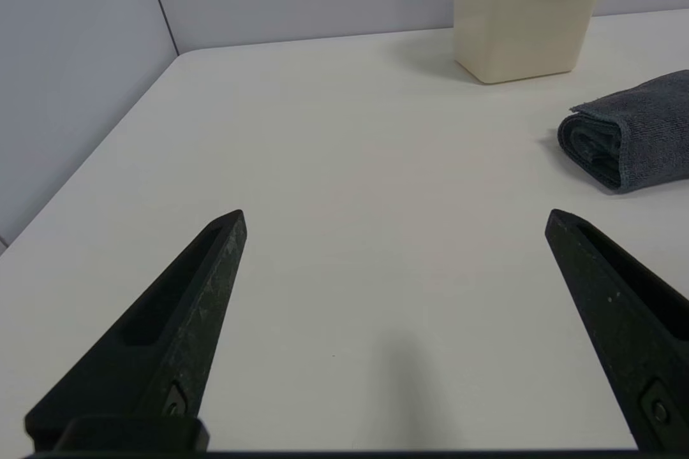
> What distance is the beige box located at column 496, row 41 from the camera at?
The beige box located at column 496, row 41 sits about 0.392 metres away.
